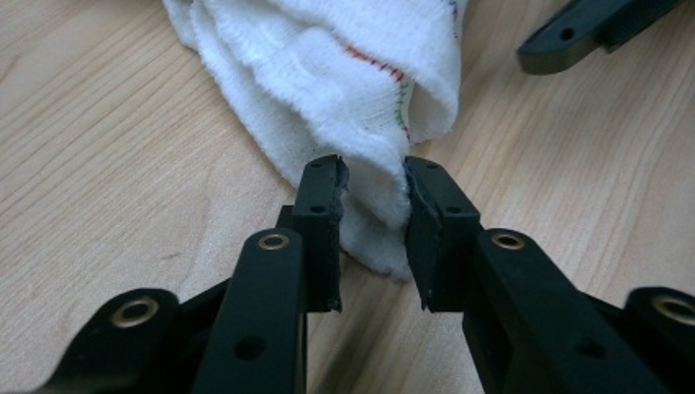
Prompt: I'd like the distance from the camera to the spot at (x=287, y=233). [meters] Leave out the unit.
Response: 0.07

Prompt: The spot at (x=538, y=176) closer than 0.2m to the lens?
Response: yes

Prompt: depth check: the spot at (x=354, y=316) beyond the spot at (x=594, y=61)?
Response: no

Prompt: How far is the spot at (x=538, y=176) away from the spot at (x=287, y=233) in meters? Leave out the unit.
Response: 0.09

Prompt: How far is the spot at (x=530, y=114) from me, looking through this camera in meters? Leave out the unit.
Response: 0.13

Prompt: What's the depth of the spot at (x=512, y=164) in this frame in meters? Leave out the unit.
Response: 0.12

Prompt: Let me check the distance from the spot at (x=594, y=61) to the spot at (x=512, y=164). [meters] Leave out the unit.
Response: 0.07

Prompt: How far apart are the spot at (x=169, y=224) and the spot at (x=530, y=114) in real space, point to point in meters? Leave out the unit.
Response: 0.13

